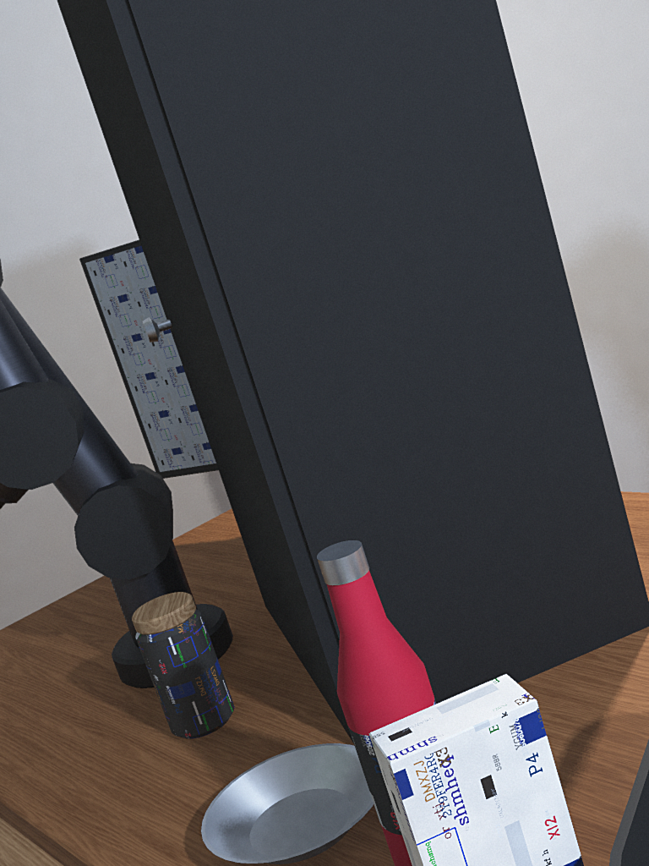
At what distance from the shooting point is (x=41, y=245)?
3.24 metres

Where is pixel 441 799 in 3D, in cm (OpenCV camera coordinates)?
(6.2, 19.5, 56.9)

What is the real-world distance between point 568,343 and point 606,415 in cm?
275.6

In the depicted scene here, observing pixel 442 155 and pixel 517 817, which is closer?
pixel 517 817

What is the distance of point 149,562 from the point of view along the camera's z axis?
3.672 ft

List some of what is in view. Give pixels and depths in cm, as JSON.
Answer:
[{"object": "plate", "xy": [288, 806], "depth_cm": 83.9}]

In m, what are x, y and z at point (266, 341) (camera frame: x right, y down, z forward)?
(-0.044, -0.070, 0.821)

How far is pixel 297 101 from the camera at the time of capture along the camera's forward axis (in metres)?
0.80

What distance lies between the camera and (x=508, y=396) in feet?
2.88

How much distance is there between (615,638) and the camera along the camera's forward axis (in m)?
0.94

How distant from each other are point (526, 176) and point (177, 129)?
279mm

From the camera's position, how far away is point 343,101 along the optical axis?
80.8 cm

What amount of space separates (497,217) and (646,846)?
479 mm

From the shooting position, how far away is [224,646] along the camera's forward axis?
1169mm

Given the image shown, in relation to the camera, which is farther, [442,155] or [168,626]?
[168,626]

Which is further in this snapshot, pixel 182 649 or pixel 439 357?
pixel 182 649

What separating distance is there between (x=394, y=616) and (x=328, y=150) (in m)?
0.38

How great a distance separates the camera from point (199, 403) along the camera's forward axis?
1.16 metres
